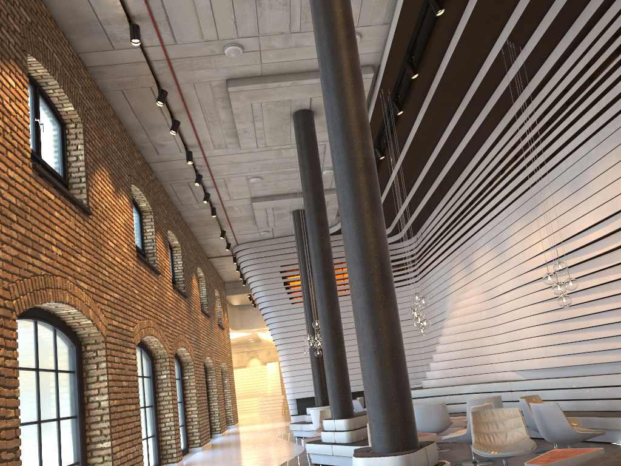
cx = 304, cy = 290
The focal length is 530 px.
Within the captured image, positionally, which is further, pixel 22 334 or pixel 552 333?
pixel 552 333

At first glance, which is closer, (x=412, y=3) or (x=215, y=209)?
(x=412, y=3)

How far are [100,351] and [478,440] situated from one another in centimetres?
490

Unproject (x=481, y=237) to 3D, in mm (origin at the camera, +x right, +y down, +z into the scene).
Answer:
(3570, -1075, 10788)

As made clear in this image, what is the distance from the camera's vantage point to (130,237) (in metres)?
9.02

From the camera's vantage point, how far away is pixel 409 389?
425 cm

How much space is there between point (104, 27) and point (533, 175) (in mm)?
6548

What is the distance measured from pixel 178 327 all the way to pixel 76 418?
5.48 m

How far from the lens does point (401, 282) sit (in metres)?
16.7

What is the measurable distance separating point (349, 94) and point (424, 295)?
11648mm

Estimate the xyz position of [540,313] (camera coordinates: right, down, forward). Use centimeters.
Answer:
(395, 38, 895)

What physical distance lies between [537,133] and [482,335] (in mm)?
4237

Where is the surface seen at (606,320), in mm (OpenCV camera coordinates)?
(4280, 421, 7566)

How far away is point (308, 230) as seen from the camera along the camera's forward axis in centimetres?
906

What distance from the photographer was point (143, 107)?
351 inches

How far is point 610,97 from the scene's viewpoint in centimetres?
633

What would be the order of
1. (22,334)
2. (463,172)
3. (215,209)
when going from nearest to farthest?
(22,334) < (463,172) < (215,209)

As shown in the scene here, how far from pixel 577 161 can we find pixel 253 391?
30.0 m

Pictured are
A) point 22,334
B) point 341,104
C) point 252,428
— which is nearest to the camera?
point 341,104

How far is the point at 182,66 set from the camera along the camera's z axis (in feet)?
26.0

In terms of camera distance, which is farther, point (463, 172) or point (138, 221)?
point (463, 172)

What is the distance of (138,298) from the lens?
29.7 feet

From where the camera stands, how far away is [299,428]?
1357 cm
